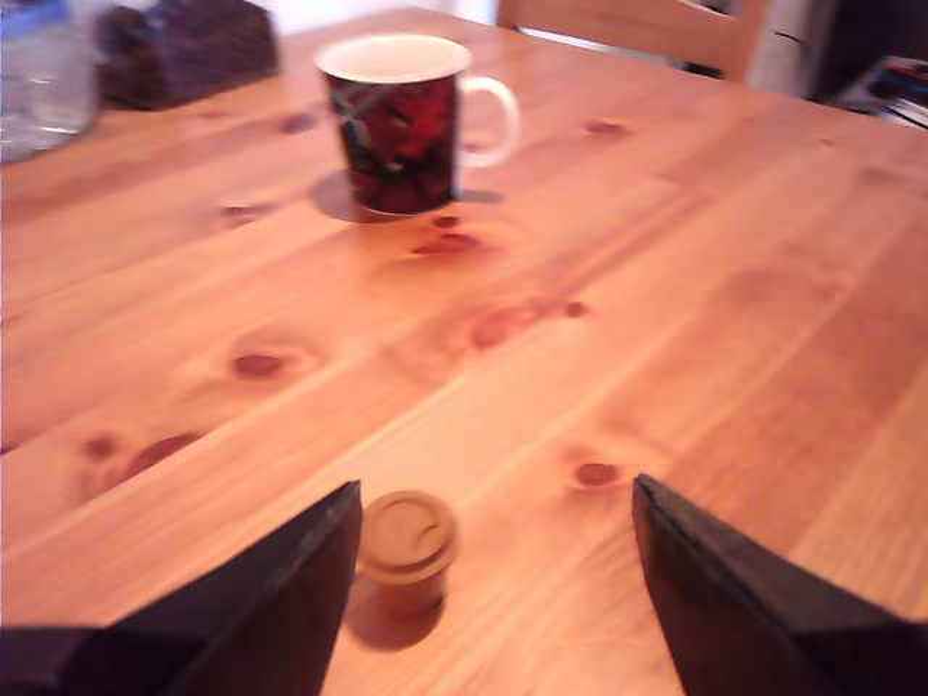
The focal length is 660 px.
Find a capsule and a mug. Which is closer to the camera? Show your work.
Capsule: at (406, 540), depth ≈ 18.3 cm
Mug: at (399, 119), depth ≈ 34.9 cm
Depths: 18.3 < 34.9
Closer: capsule
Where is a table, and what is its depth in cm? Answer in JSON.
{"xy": [696, 319], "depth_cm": 30.9}
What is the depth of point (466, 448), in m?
0.249
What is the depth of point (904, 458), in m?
0.243
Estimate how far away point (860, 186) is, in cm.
41.1
